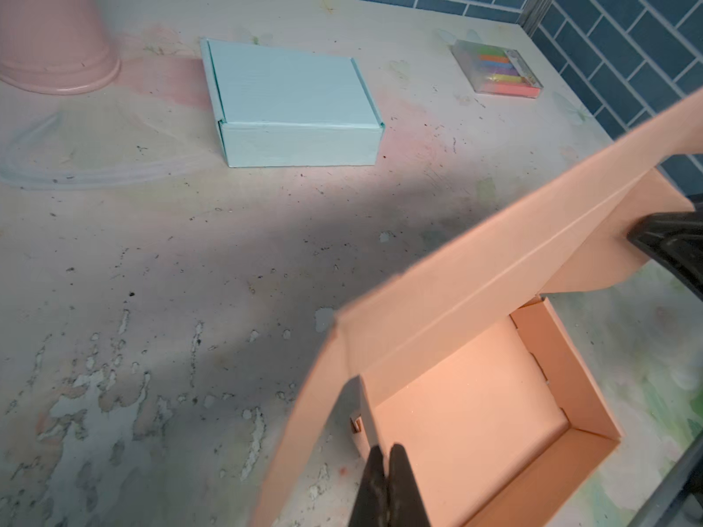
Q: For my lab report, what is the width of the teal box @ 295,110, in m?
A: Around 0.152 m across.
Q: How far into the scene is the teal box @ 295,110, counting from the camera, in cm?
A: It's about 27.2 cm away.
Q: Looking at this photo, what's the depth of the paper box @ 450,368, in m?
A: I'd estimate 0.238 m.
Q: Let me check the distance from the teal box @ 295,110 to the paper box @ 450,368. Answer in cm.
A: It comes to 25.5 cm.
